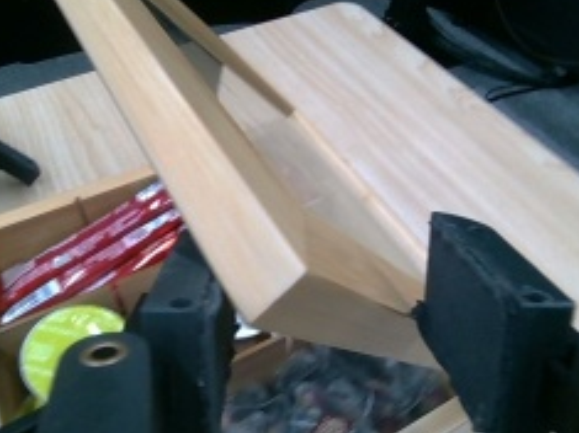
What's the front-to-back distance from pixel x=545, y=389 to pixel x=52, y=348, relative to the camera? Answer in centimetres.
Approx. 18.6 centimetres.
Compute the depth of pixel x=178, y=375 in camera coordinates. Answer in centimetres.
Approx. 7.3 centimetres.
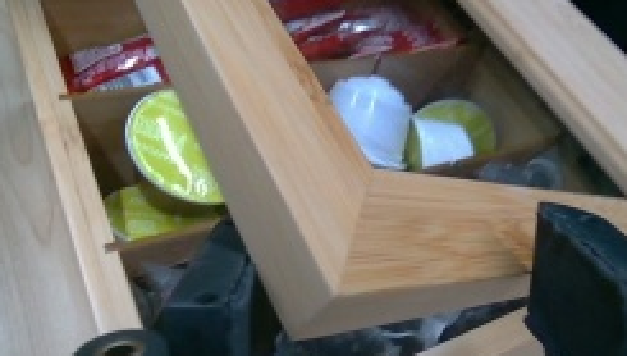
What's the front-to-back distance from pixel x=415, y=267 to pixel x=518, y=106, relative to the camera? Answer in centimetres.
Approx. 19.6 centimetres.
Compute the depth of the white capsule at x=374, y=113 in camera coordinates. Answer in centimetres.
Approx. 24.7 centimetres.
